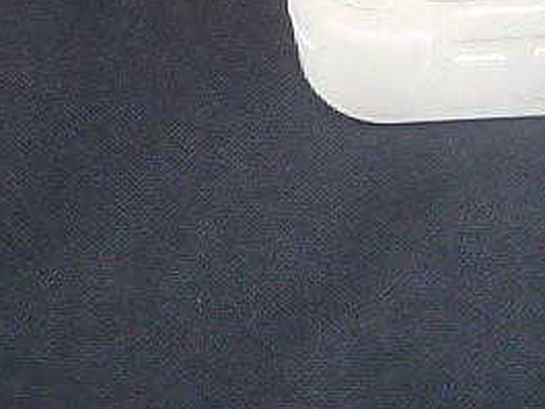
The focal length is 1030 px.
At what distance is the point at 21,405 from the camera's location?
0.337 m

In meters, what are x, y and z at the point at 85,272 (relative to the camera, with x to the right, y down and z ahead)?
(-0.063, 0.022, 0.356)

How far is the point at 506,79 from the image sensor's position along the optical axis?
345 mm

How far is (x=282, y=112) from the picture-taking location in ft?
1.252

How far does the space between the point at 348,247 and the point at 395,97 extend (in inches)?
2.14

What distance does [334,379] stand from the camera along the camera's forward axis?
33.7 cm

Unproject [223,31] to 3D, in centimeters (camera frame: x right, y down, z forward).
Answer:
(-2.0, -6.8, 39.9)

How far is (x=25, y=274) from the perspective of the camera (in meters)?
0.357

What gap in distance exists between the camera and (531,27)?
1.029 feet

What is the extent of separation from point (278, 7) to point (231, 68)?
34 millimetres

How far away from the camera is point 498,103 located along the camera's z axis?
361mm

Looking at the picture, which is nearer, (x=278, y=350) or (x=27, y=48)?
(x=278, y=350)

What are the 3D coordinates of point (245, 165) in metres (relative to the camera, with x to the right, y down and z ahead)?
(-0.010, -0.014, 0.372)

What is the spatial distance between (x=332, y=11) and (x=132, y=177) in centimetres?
10.4

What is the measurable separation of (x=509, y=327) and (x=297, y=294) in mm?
70

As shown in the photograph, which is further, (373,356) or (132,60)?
(132,60)

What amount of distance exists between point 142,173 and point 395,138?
0.304ft

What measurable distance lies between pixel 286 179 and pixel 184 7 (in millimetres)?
88

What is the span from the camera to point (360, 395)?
334 millimetres

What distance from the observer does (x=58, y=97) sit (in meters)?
0.388
